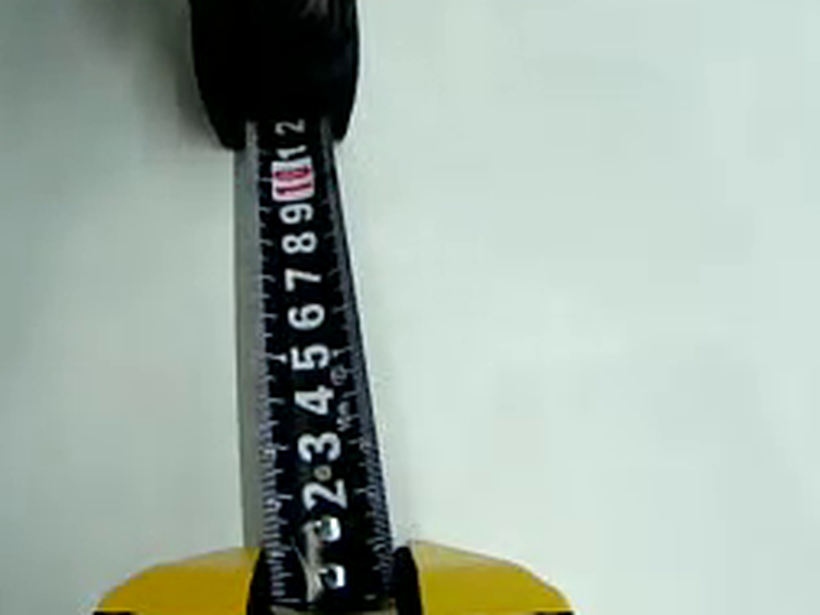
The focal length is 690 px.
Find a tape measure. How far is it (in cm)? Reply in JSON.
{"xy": [309, 412], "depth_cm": 13.6}
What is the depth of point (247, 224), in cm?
16.2
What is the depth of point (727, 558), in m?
0.12
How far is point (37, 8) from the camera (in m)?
0.25
